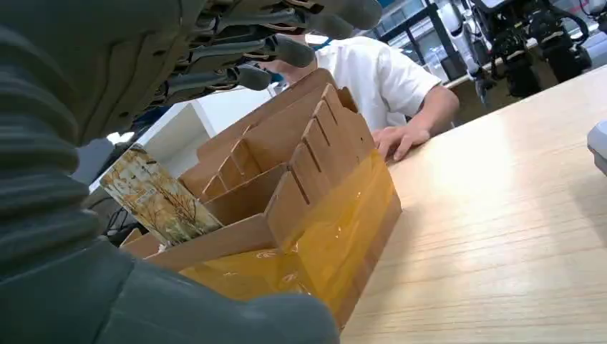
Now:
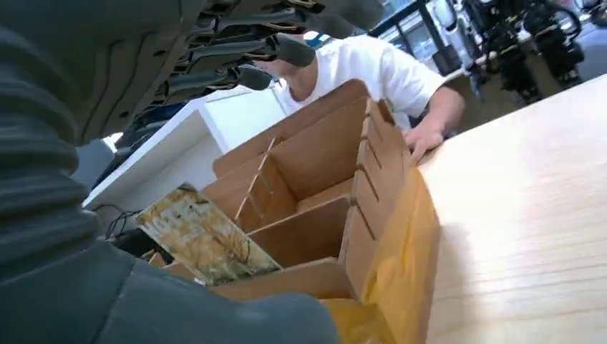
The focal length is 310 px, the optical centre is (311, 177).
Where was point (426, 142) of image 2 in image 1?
[412, 138]
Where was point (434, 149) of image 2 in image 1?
[420, 145]
